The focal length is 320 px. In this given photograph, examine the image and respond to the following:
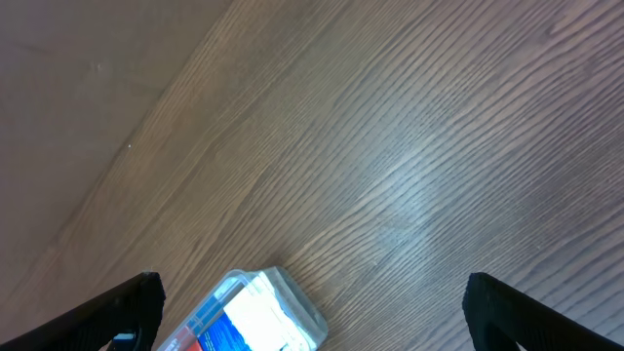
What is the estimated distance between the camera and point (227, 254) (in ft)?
1.57

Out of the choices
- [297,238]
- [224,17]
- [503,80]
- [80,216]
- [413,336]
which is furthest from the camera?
[80,216]

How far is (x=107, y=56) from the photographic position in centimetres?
45.2

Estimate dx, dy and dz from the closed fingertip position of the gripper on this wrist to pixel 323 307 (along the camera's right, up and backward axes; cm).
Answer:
(1.8, -13.8, -31.5)

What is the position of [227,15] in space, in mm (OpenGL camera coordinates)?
(-132, 257, -508)

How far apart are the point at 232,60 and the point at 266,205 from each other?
0.23 metres

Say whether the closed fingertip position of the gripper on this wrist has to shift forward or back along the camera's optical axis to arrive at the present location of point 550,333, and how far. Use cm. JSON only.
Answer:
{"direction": "back", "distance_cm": 3.4}

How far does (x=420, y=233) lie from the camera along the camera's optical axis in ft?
1.19

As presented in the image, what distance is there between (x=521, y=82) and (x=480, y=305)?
0.33 meters

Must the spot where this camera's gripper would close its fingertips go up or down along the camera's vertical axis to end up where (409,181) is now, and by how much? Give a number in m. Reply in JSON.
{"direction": "up", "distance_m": 0.026}

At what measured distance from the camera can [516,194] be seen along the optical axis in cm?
32.6

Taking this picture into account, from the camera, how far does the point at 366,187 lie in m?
0.39

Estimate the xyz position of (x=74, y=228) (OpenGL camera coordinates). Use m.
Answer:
(-0.487, -0.113, -0.650)

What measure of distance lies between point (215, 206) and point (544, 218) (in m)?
0.42

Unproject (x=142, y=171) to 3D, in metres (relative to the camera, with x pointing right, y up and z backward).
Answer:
(-0.302, 0.006, -0.572)

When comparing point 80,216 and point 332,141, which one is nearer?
point 332,141

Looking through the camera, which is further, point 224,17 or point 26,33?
point 224,17

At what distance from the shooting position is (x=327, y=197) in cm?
41.7

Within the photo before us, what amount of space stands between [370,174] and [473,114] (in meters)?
0.13

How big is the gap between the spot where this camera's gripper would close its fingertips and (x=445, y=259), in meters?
0.30

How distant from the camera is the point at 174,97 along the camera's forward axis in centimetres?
54.9

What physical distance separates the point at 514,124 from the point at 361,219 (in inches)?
7.78

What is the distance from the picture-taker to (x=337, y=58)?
1.382 ft

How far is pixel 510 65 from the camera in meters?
0.34

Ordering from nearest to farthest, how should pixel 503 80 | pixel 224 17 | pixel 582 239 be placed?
pixel 582 239 < pixel 503 80 < pixel 224 17

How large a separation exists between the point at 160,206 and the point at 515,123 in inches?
21.00

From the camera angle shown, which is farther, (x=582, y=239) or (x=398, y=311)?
(x=398, y=311)
